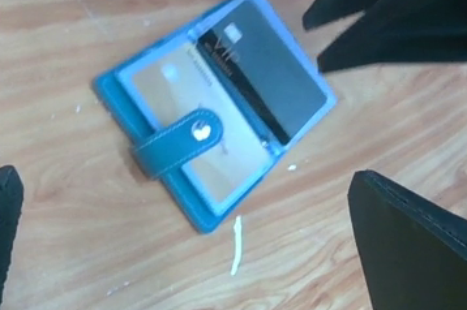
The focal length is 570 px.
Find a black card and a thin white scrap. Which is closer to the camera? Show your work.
Black card: at (245, 50), depth: about 35.6 cm
Thin white scrap: at (238, 235), depth: about 32.1 cm
Depths: 32.1 < 35.6
Answer: thin white scrap
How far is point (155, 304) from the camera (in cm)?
27.7
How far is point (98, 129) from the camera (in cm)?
29.5
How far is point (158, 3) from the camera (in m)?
0.352
